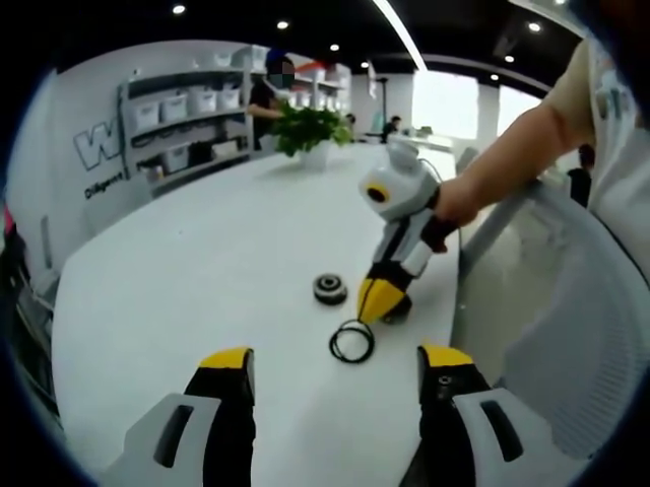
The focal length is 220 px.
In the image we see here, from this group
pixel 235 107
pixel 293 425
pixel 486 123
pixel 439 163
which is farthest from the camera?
pixel 486 123

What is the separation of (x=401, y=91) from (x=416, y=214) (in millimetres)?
5497

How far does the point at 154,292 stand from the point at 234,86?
2878 millimetres

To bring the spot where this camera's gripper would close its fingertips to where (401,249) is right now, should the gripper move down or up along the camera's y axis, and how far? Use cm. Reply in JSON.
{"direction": "up", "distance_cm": 5.9}

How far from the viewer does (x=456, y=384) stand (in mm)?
65

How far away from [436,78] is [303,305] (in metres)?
5.628

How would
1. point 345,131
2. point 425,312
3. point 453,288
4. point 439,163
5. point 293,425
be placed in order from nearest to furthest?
point 293,425 → point 425,312 → point 453,288 → point 345,131 → point 439,163

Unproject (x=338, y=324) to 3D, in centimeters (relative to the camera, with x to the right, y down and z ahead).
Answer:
(0.7, 8.6, 23.8)

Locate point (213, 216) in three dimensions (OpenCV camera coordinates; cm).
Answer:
(-32.1, -8.8, 51.7)

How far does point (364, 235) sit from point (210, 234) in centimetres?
33.3

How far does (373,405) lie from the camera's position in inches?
6.13

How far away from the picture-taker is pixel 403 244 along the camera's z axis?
210mm

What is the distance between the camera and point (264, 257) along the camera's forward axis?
352 millimetres

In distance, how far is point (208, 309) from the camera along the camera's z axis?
0.827 feet

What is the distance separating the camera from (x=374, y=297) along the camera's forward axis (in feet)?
0.656

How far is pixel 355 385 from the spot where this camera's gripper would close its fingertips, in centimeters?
9.4

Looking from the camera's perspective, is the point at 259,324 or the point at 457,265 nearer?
the point at 259,324

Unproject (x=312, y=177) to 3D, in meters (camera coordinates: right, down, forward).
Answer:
(-0.075, -0.269, 0.773)

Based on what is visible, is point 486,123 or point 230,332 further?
point 486,123

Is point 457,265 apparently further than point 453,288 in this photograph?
Yes

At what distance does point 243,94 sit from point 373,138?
5.216ft

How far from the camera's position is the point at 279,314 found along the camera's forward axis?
0.825 feet

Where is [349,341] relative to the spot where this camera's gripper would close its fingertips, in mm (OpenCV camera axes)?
(15, 41, 102)

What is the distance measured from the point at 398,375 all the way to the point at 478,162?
0.270 m

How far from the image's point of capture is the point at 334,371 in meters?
0.188

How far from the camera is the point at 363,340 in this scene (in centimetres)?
21.8

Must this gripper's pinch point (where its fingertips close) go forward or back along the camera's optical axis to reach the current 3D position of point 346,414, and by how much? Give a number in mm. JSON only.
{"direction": "forward", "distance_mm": 34}
